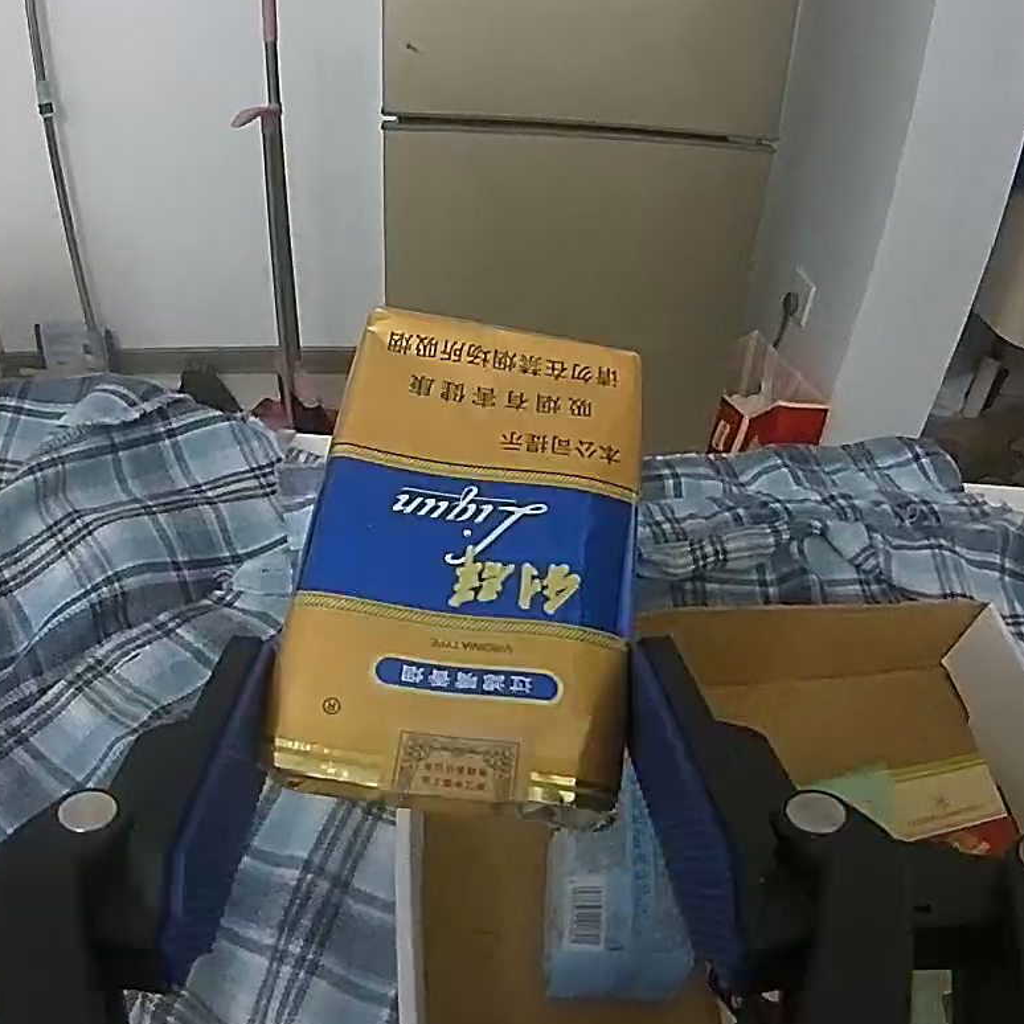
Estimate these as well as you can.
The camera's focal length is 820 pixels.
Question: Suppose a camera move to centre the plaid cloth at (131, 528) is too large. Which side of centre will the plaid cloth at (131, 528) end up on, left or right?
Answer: right

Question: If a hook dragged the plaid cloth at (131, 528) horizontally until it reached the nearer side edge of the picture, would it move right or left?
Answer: left

